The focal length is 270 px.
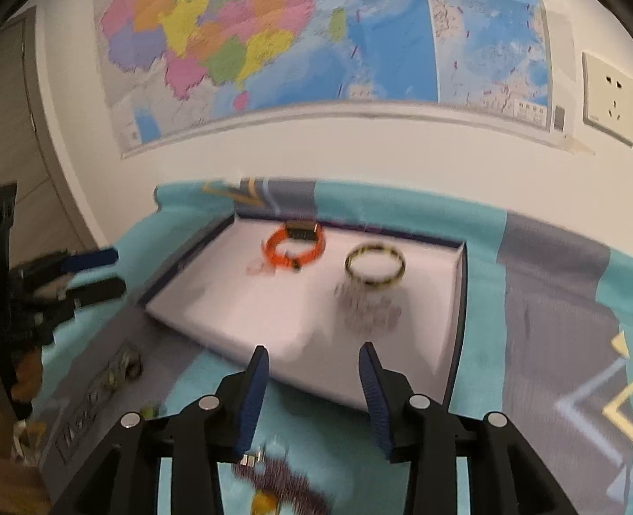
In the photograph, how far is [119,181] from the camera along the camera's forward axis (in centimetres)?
68.8

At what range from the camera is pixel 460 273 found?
23.1cm

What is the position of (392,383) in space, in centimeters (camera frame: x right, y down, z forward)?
(2.7, 4.3, 8.3)

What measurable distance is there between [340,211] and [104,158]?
2.801 feet

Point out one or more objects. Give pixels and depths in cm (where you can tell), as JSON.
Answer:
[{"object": "orange watch", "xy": [296, 246]}, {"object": "yellow-black bangle", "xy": [375, 263]}, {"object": "shallow white tray", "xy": [223, 329], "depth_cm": 23.4}, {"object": "clear bead bracelet", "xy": [368, 310]}]

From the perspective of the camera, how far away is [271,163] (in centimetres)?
39.7

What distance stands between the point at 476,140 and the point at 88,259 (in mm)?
415

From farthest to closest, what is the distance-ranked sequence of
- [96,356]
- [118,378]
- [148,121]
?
1. [148,121]
2. [96,356]
3. [118,378]

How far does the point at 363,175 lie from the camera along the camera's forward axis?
34.2 centimetres

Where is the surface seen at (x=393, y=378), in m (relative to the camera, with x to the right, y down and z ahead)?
(0.028, 0.042, 0.086)

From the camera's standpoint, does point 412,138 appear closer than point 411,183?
Yes

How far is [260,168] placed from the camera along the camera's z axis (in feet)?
1.353

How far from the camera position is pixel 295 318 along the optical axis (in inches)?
9.22

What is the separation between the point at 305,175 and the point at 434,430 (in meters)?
0.370

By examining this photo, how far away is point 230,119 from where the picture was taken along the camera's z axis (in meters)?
0.381

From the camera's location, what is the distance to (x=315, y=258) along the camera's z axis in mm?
290

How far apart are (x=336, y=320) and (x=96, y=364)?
0.275 metres

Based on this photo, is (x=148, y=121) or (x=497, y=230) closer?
(x=497, y=230)
